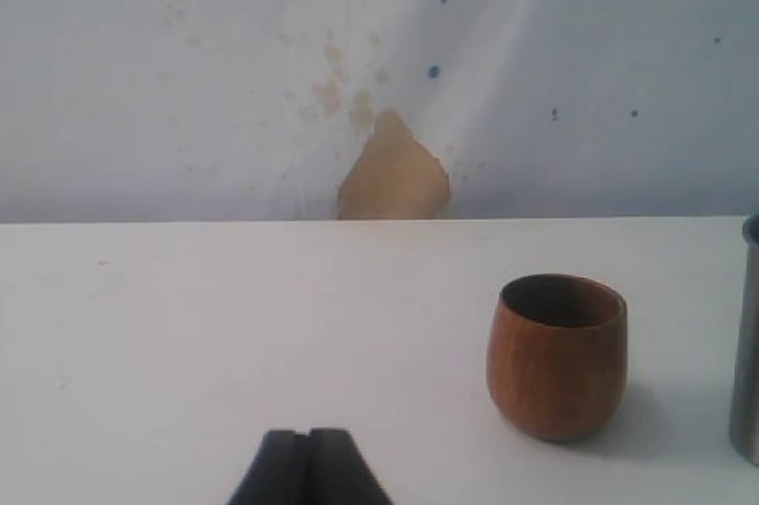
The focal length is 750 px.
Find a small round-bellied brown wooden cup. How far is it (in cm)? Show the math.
Position in the image: (559, 350)
Endpoints: (557, 275), (557, 440)
Size in the image = 440 - 275 = 165 px
Physical size ≈ 9.1 cm
Depth = focal length × physical size / size in the image = 750 × 9.1 / 165 = 41.4 cm
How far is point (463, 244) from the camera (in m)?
0.639
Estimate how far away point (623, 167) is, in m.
0.683
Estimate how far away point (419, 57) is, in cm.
63.4
